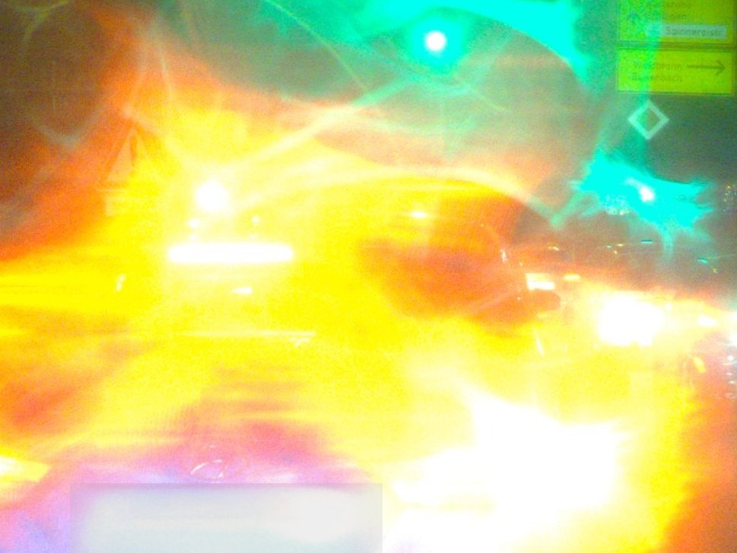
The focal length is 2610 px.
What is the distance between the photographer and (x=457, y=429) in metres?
5.51

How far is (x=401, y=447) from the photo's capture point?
18.1 feet

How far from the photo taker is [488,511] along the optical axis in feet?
18.2

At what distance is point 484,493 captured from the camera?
18.2ft

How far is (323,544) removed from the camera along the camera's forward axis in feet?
17.9

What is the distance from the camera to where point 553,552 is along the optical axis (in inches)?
218

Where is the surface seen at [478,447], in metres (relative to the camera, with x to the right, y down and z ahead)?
(0.23, 0.36, 5.56)

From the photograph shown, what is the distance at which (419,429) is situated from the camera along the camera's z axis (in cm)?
548

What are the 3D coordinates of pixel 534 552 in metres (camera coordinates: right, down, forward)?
(0.35, 0.58, 5.53)

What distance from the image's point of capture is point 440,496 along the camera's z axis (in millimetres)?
5545

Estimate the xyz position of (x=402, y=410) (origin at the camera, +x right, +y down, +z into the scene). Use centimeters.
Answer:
(7, 28, 549)

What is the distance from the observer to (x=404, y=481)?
18.0 ft
